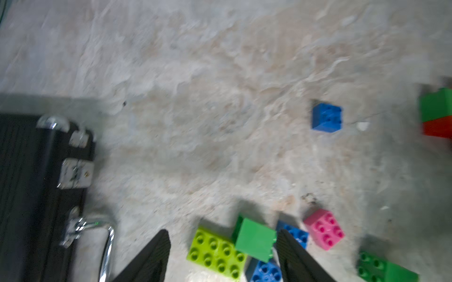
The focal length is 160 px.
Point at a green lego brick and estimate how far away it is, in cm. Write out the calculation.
Location: (212, 253)
Edge pixels: (192, 242), (244, 264)
Apparent span = √((244 - 192)² + (264 - 242)²) = 56 px
Physical span ≈ 6.4 cm
Depth = focal length × physical span / apparent span = 160 × 6.4 / 56 = 18.3 cm
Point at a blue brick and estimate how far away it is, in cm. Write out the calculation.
Location: (327, 119)
Edge pixels: (326, 131), (327, 104)
Apparent span = √((327 - 326)² + (131 - 104)²) = 27 px
Physical span ≈ 3.7 cm
Depth = focal length × physical span / apparent span = 160 × 3.7 / 27 = 21.9 cm
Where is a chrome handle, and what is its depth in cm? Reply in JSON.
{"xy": [79, 223], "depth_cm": 16.4}
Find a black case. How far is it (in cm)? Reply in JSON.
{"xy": [36, 206], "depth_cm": 13.8}
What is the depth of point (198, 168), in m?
0.215
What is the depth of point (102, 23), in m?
0.248
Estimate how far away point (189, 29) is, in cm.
25.6
